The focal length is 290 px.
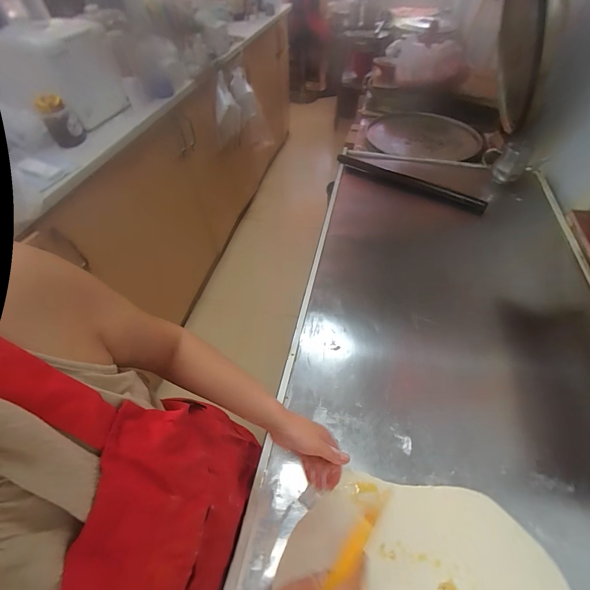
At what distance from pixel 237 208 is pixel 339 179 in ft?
3.409

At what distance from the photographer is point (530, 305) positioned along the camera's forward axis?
99.6cm

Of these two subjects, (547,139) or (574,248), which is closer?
(574,248)

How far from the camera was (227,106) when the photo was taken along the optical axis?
1489 millimetres

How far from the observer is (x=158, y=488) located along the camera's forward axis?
0.252 m

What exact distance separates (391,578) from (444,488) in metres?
0.168

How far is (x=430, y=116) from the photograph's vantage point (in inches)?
61.24

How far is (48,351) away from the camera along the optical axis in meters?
0.206

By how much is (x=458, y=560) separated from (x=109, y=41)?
1.590 m

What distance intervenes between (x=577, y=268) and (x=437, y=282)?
1.373ft

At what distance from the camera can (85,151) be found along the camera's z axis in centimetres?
92.8

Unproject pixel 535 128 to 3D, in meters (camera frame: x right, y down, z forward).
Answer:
(0.882, -0.610, 1.055)

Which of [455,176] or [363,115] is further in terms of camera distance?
[363,115]

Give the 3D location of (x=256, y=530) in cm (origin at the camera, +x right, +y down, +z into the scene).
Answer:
(-6.7, 40.7, 49.8)

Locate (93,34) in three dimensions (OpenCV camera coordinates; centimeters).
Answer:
(-63.6, -82.6, 91.0)

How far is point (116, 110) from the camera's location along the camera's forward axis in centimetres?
101.8

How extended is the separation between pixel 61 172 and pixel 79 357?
82.1 centimetres

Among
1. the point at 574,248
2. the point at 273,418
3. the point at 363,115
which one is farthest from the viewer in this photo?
the point at 363,115

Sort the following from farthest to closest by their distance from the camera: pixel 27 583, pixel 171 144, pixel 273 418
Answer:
pixel 171 144, pixel 273 418, pixel 27 583

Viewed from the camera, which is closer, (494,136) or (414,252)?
(414,252)

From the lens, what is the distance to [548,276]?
931 millimetres

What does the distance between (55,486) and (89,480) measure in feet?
0.086

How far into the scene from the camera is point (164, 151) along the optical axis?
1.318 metres
